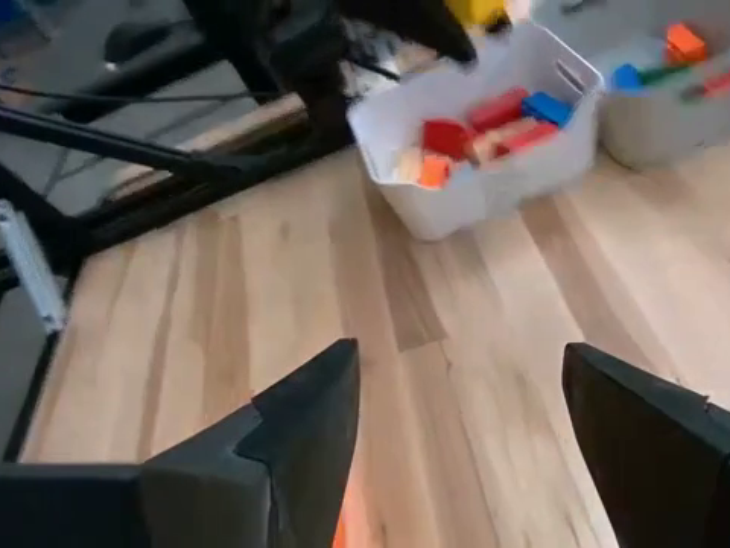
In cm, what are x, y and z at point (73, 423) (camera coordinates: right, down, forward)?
(-26.5, 13.7, 47.8)

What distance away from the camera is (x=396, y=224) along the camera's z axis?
1.551 feet

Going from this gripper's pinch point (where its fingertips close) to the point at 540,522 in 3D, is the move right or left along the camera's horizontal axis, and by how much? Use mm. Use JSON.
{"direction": "right", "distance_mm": 79}

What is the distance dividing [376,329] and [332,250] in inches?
4.45

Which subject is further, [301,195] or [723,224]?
[301,195]

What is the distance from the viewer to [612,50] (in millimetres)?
498

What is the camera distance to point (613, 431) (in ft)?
0.261

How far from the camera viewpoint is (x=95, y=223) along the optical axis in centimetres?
65.5

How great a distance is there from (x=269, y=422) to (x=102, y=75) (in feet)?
3.122

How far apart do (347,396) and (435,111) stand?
44.5 cm

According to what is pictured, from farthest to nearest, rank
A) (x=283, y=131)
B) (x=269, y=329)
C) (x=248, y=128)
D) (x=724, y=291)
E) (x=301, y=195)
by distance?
(x=248, y=128) → (x=283, y=131) → (x=301, y=195) → (x=269, y=329) → (x=724, y=291)

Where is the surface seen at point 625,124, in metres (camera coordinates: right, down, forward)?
(0.206, -0.119, 0.368)

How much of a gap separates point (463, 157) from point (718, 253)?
22.3cm

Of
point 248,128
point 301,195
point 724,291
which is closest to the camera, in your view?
point 724,291

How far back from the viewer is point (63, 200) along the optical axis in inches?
25.23

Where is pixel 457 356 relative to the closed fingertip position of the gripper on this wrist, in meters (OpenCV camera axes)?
(0.046, 0.042, 0.253)

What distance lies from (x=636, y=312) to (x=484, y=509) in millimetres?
167

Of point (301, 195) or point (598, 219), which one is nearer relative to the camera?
point (598, 219)

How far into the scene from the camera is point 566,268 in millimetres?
367

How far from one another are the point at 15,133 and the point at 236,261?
0.244m

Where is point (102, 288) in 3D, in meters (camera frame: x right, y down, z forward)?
(-0.299, 0.017, 0.598)

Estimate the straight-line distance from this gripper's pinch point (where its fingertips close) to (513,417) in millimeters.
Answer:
234

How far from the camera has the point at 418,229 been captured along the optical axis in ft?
1.399

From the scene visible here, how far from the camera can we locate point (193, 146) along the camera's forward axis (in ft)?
2.327

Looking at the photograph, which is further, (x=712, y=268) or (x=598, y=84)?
(x=598, y=84)

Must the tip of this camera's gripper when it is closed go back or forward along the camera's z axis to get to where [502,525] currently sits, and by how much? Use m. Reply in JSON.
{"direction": "forward", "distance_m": 0.173}

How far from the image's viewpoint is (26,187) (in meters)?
0.583
